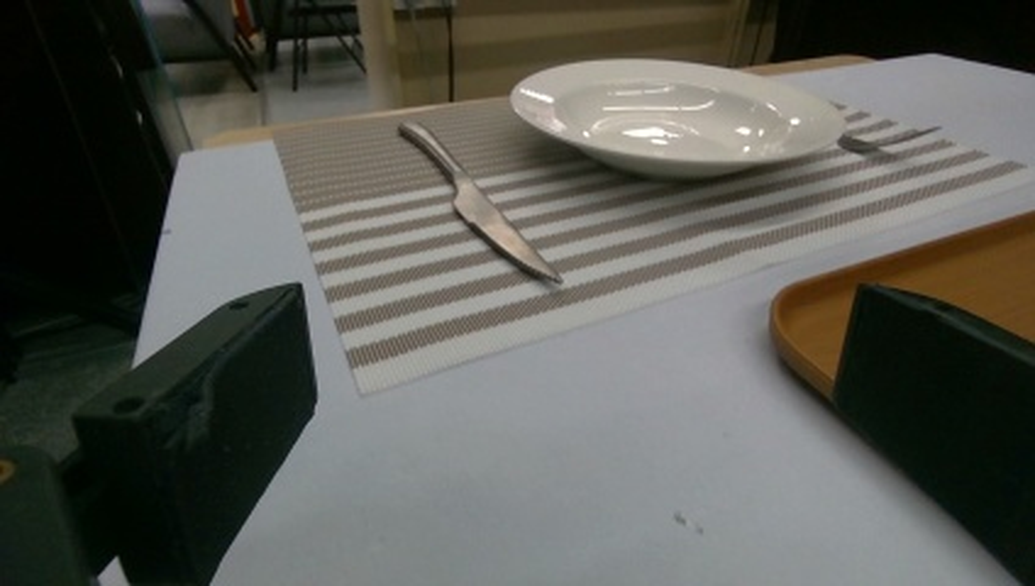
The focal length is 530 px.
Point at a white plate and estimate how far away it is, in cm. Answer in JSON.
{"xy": [674, 120], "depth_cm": 40.3}
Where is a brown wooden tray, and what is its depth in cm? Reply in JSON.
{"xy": [967, 269], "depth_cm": 24.7}
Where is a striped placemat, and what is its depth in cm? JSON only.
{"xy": [640, 238], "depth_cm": 27.7}
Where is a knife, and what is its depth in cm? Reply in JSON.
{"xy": [486, 220], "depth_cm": 28.3}
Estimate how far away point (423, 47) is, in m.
1.481
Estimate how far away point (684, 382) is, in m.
0.195
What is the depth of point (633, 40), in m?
1.732
